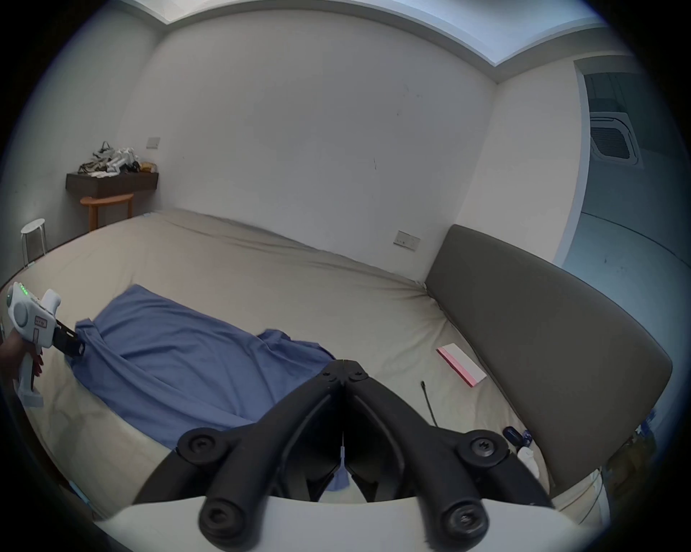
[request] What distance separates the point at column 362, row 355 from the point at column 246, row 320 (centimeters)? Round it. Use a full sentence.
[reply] The point at column 246, row 320 lies at a distance from the point at column 362, row 355 of about 35 centimeters.
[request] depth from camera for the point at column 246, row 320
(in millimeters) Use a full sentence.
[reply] The point at column 246, row 320 is at a depth of 529 millimeters.
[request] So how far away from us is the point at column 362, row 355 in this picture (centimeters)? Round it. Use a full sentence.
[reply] The z-distance from the camera to the point at column 362, row 355 is 57 centimeters.
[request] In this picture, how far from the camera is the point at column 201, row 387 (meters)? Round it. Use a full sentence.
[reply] The camera is separated from the point at column 201, row 387 by 0.30 meters.
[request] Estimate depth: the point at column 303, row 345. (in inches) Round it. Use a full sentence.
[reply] The point at column 303, row 345 has a depth from the camera of 19 inches.
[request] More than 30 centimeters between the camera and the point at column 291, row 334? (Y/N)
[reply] Y
